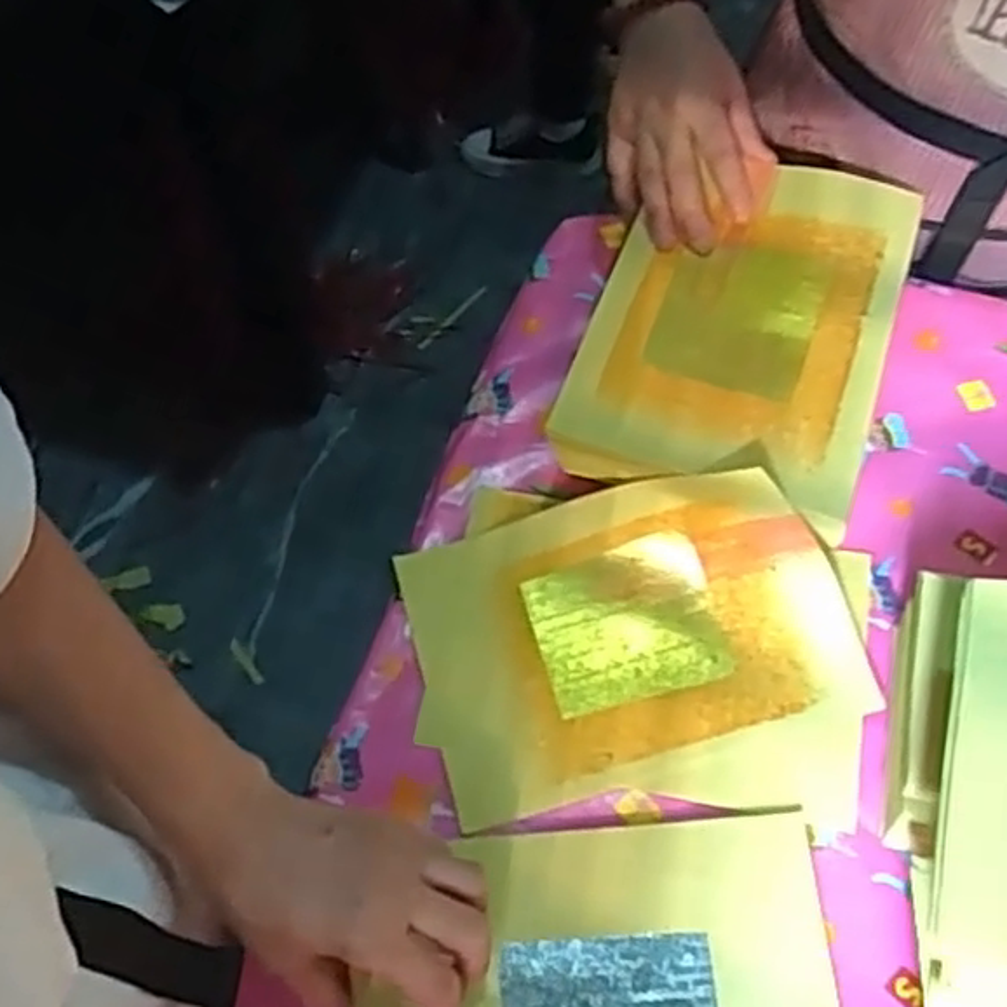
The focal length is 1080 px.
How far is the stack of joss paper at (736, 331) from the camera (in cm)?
61.0
